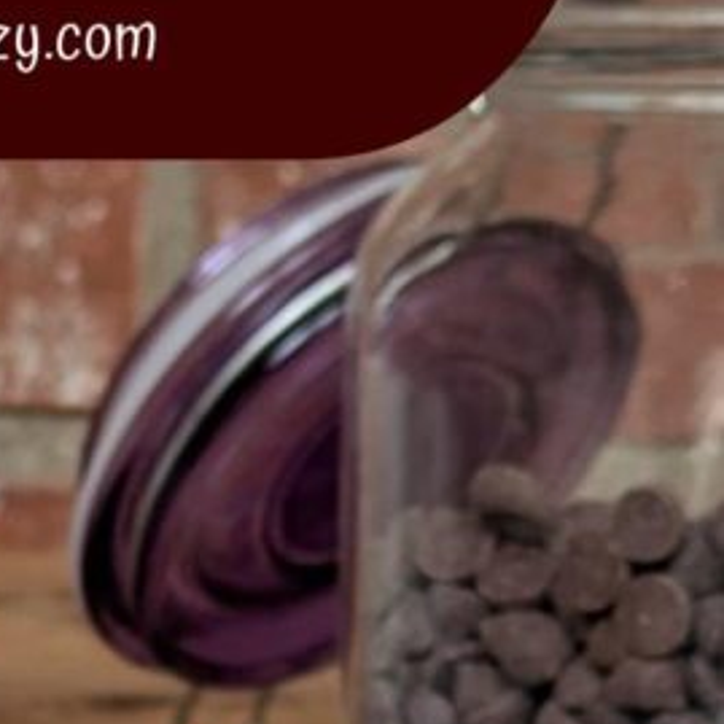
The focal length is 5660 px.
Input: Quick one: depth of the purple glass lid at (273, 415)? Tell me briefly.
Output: I'd estimate 0.731 m.
